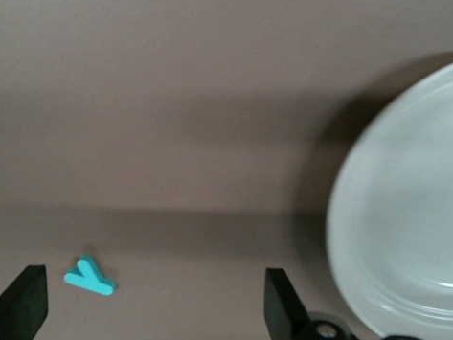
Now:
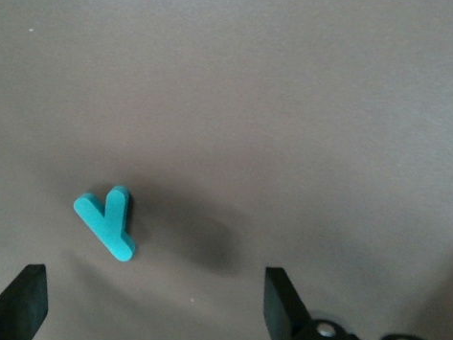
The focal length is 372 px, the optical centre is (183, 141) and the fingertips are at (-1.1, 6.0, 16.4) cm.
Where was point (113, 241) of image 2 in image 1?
[97, 287]
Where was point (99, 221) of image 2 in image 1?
[82, 280]
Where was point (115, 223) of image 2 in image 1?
[93, 277]
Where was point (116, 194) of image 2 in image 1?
[82, 262]
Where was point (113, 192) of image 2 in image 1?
[80, 262]
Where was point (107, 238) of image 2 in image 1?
[92, 287]
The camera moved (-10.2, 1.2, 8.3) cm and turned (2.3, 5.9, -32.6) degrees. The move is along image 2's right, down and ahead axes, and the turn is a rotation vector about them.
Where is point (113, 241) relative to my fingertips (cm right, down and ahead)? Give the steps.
Match in image 1: (97, 287)
Lens distortion: small
With the camera's turn undone = (97, 287) rotated by (-2.3, -5.9, 32.6) degrees = (-18, 225)
Shift in x = -18 - 113 = -131 px
Pixels from centre = -18 - 183 = -201 px
Depth = (focal length * move right - pixels from centre * move ahead) / shift = (372 * (-10.2) - (-201) * 8.3) / (-131) = (-3794.4 - (-1668.3)) / (-131) = -2126.1 / (-131) = 16.2 cm
Right of the camera = (x - centre x) * depth / focal length = (113 - 183) * 16.2 / 372 = -3.0 cm
Down from the camera = (y - centre y) * depth / focal length = (241 - 141) * 16.2 / 372 = 4.4 cm
Offset = (right, down, depth) - fingertips = (-3.0, 4.4, 16.2) - (-1.1, 6.0, 16.4) = (-1.9, -1.6, -0.2) cm
Is that point where the fingertips would close? maybe
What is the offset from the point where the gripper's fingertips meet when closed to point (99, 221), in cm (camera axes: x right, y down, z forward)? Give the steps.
Match in image 1: (82, 280)
Lens distortion: small
With the camera's turn undone = (82, 280) rotated by (-2.3, -5.9, 32.6) degrees = (-28, 211)
Shift in x = -28 - 99 = -127 px
Pixels from centre = -28 - 183 = -211 px
Depth = (focal length * move right - pixels from centre * move ahead) / shift = (372 * (-10.2) - (-211) * 8.3) / (-127) = (-3794.4 - (-1751.3)) / (-127) = -2043.1 / (-127) = 16.1 cm
Right of the camera = (x - centre x) * depth / focal length = (99 - 183) * 16.1 / 372 = -3.6 cm
Down from the camera = (y - centre y) * depth / focal length = (221 - 141) * 16.1 / 372 = 3.5 cm
Offset = (right, down, depth) - fingertips = (-3.6, 3.5, 16.1) - (-1.1, 6.0, 16.4) = (-2.5, -2.5, -0.3) cm
Is that point where the fingertips would close? no
